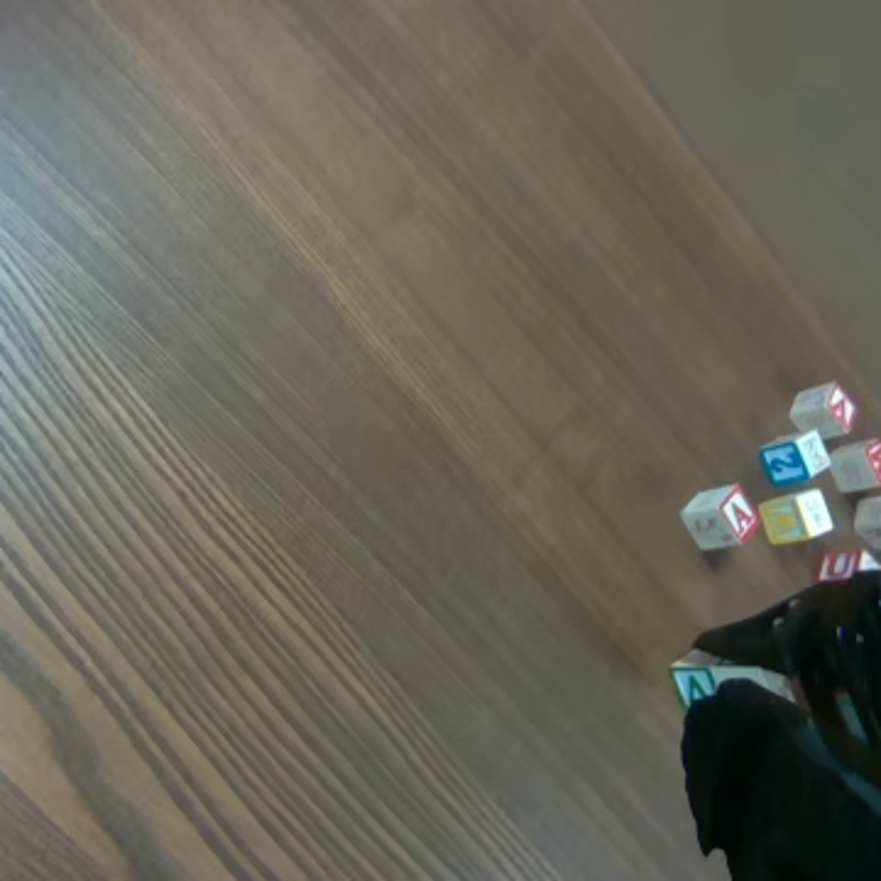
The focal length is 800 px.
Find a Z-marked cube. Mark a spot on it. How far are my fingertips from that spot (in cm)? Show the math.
Where the fingertips would meet: at (321, 723), depth ~ 9.5 cm
Z-marked cube: at (720, 512), depth ~ 50.1 cm
Forward = object depth - fingertip depth = 50.1 - 9.5 = 40.6 cm
Right of the fingertips ~ 24.9 cm
Down from the fingertips ~ 1.1 cm
Straight-line distance = sqrt(forward**2 + right**2 + down**2) = sqrt(40.6**2 + 24.9**2 + 1.1**2) = 47.6 cm
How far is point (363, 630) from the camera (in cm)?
39.4
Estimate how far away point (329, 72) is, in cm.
47.6
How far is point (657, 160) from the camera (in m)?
0.610
